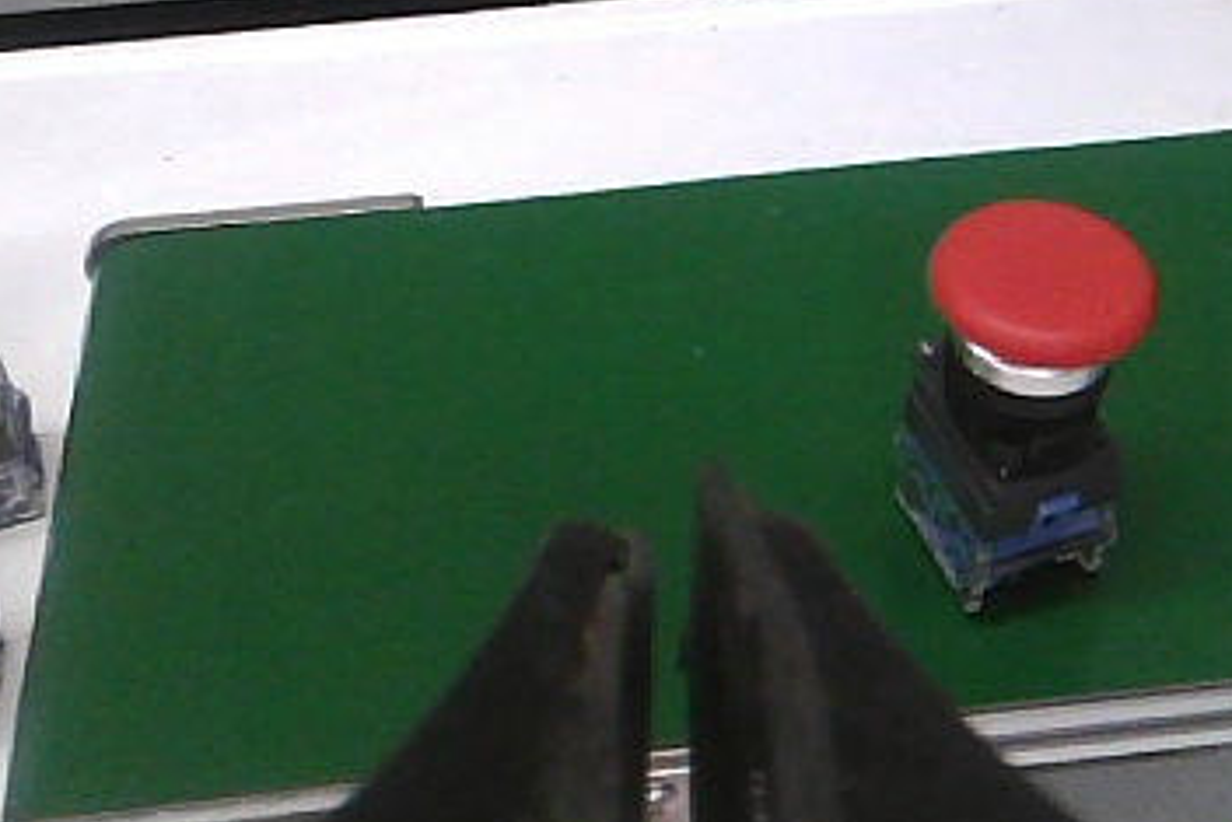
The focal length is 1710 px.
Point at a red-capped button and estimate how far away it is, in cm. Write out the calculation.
Pixel: (1037, 281)
Edge pixels: (932, 283), (1156, 283)
Size in the image = 1156 - 932 = 224 px
Real size: about 3.8 cm
Distance = focal length * real size / size in the image = 1710 * 3.8 / 224 = 29.0 cm
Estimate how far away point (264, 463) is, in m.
0.364
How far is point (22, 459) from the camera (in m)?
0.431
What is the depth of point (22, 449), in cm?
43.3
